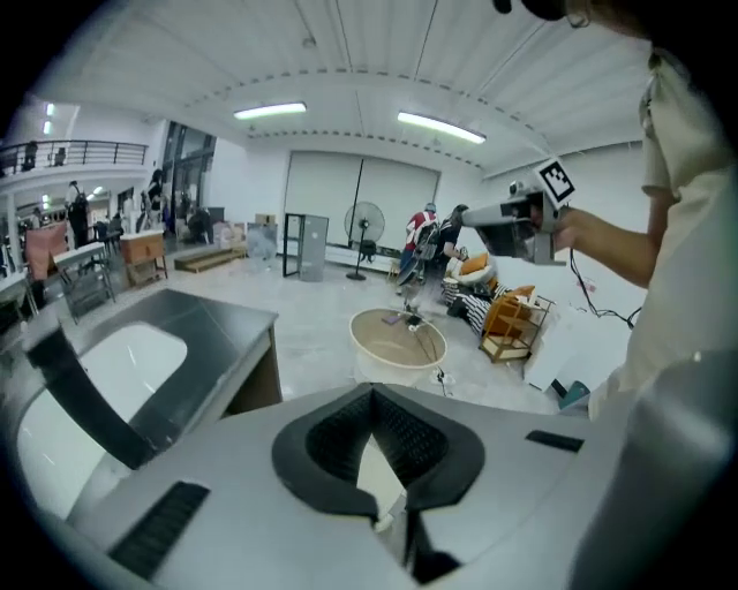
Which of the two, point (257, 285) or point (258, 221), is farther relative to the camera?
point (258, 221)

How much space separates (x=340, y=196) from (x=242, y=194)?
249.4cm

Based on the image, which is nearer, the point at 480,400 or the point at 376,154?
the point at 480,400

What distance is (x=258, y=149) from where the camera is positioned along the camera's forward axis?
9.696 ft

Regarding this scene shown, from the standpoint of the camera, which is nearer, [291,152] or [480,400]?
[480,400]

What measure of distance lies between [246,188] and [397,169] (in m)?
3.609

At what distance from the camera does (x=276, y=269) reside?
3094 mm

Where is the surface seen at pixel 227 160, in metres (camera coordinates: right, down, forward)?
(-3.517, -3.463, 2.982)

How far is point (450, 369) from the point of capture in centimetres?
143.5

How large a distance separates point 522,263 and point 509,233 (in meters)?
2.789

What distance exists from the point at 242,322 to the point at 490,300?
2852 mm

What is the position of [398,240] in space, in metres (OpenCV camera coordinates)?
(0.720, -1.364, 3.957)

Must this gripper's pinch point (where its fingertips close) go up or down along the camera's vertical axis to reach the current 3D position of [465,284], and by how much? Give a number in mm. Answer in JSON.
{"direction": "up", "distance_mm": 295}

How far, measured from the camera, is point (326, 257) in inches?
160.98

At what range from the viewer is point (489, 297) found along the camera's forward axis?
2.324 meters

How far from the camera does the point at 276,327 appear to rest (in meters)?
1.553

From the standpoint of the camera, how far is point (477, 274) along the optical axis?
8.560ft

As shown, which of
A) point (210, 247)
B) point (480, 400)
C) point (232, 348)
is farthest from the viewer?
point (210, 247)

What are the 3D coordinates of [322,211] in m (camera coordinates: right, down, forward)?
(-1.053, -2.015, 3.740)

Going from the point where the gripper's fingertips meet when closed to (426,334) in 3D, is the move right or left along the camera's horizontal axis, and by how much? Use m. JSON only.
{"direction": "right", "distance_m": 0.389}

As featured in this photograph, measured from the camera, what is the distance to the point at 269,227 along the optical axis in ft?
11.056

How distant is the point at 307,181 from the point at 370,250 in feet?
7.213

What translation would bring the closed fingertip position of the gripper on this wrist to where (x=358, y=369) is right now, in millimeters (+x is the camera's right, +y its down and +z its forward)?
(-70, 403, 959)

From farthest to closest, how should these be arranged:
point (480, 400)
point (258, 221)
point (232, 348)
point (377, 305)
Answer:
1. point (258, 221)
2. point (377, 305)
3. point (480, 400)
4. point (232, 348)

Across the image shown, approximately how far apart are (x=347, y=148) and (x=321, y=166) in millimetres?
716

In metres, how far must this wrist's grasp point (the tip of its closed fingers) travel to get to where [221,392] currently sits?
0.311

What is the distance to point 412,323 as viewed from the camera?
1.156m
